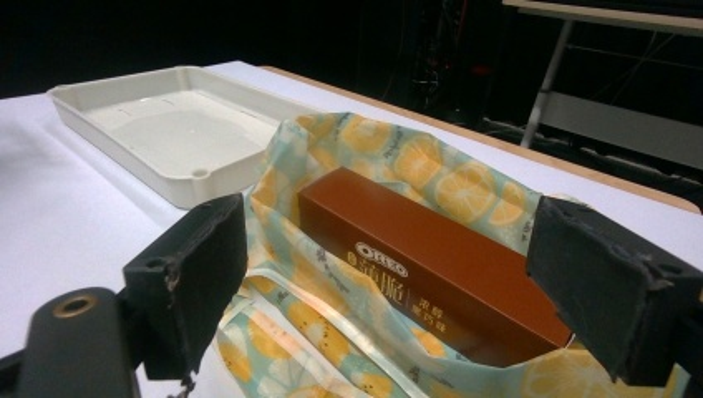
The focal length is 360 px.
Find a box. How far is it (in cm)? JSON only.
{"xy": [431, 267], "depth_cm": 20.7}
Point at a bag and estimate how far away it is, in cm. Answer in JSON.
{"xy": [390, 158], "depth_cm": 33.8}
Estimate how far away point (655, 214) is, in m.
0.370
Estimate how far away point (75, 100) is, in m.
0.470
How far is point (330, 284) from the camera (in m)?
0.190
